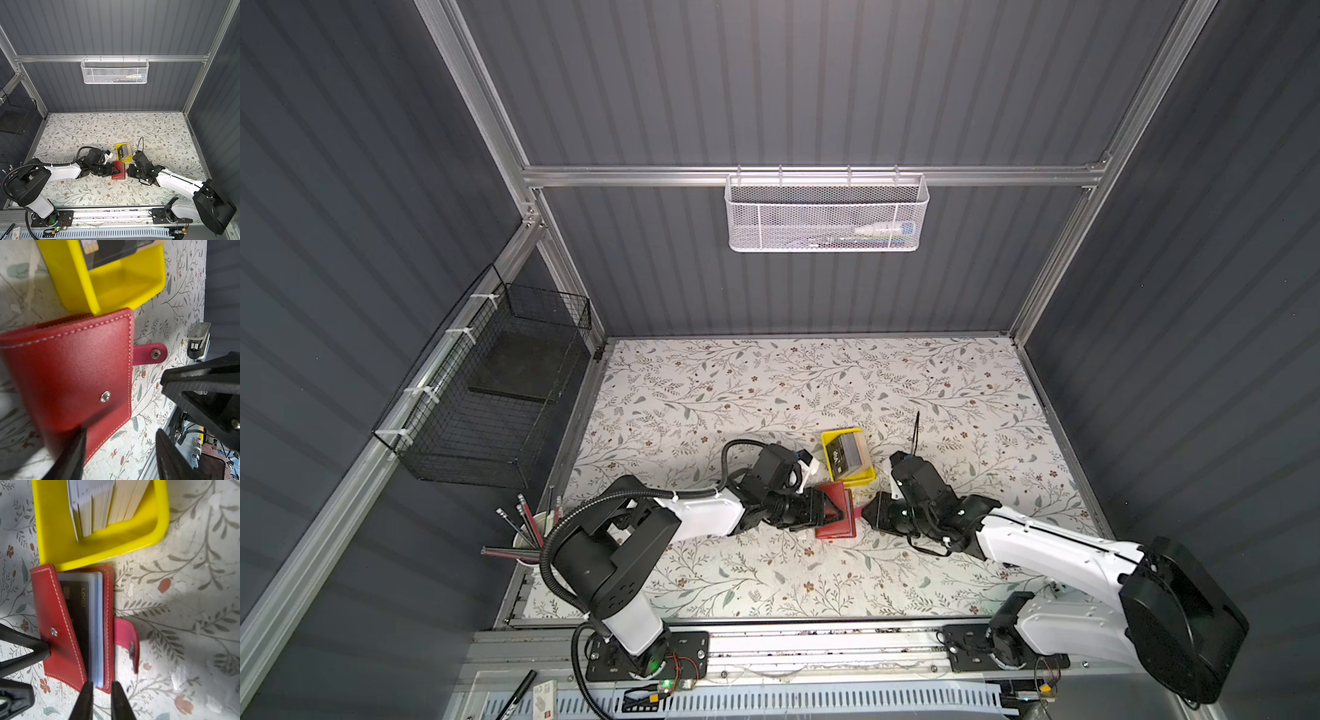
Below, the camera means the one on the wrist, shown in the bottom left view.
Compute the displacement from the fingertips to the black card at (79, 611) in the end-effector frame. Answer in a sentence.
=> For the jaws to reach the black card at (79, 611), they need to travel 0.02 m left, 0.01 m up and 0.06 m forward.
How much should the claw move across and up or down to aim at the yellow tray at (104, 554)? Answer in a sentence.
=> Lining up the fingers on the yellow tray at (104, 554) means moving them 0.00 m right and 0.07 m up.
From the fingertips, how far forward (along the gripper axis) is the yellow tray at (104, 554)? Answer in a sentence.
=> The axial distance from the jaws to the yellow tray at (104, 554) is 0.03 m.
